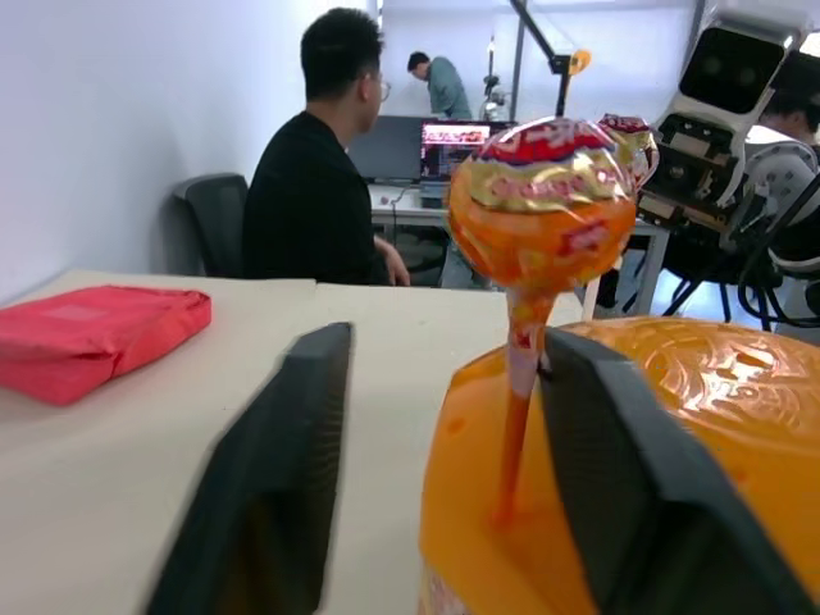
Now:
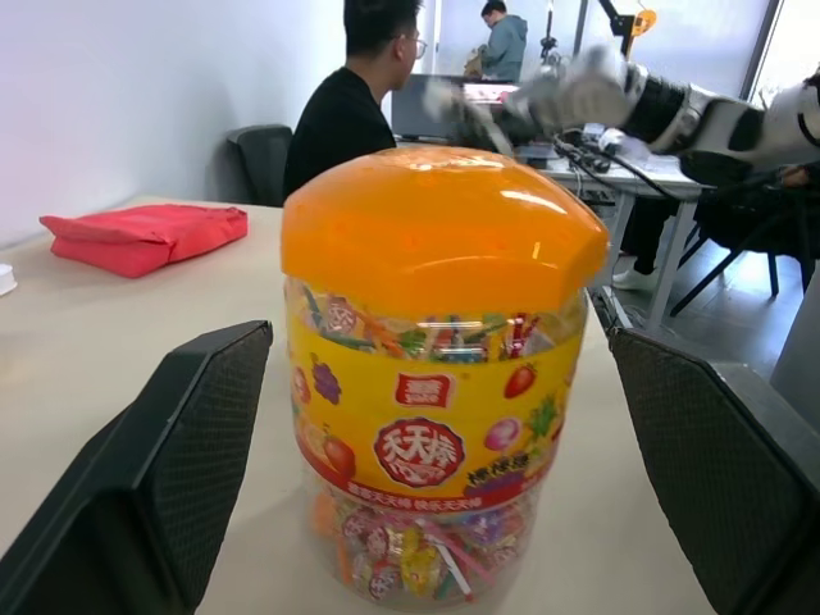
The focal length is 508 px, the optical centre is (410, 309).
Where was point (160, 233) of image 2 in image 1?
[100, 341]
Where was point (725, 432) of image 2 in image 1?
on the gripper
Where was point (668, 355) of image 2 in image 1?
on the gripper
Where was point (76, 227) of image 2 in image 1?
out of view
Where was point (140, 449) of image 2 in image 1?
on the gripper
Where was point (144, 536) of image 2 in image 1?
on the gripper
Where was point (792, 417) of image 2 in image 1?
on the gripper
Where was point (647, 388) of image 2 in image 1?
on the gripper
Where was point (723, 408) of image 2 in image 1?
on the gripper
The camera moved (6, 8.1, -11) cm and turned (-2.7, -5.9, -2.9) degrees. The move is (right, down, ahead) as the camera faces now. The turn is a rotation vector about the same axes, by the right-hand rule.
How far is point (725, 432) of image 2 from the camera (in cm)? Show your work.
Match in image 1: it moves with the camera, so can't triangulate
Depth ≈ 6.6 cm
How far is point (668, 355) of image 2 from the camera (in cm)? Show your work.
Match in image 1: it moves with the camera, so can't triangulate
Depth ≈ 8.2 cm
